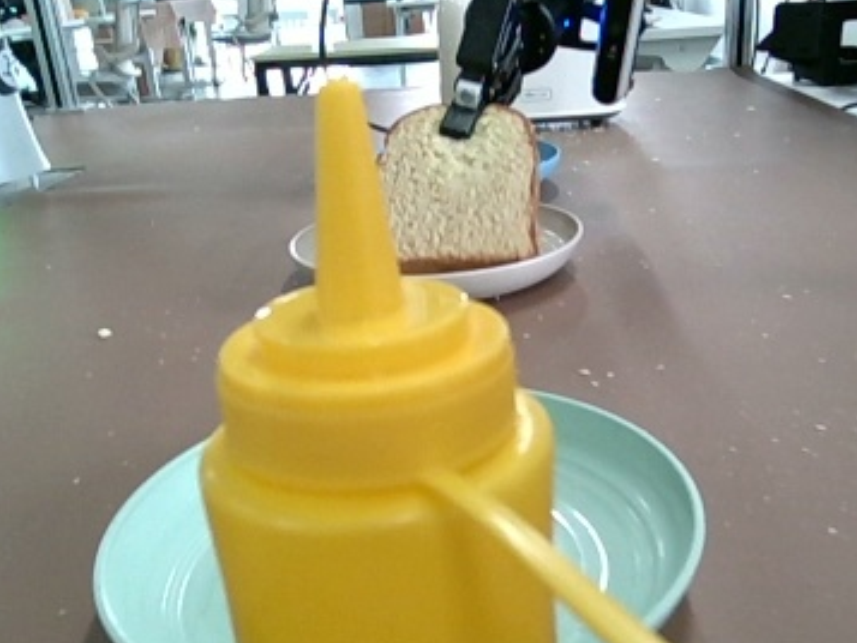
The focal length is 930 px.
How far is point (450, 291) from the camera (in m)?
0.12
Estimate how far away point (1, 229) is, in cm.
82.5
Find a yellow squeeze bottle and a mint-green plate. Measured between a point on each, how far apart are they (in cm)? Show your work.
Yellow squeeze bottle: pixel (394, 634), depth ~ 10.9 cm
Mint-green plate: pixel (625, 497), depth ~ 34.0 cm
Difference across the image ~ 6.4 cm
Depth difference = 34.0 - 10.9 = 23.1 cm
Straight-line distance = sqrt(difference across the image**2 + depth difference**2) = sqrt(6.4**2 + 23.1**2) = 24.0 cm
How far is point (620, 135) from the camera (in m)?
1.08
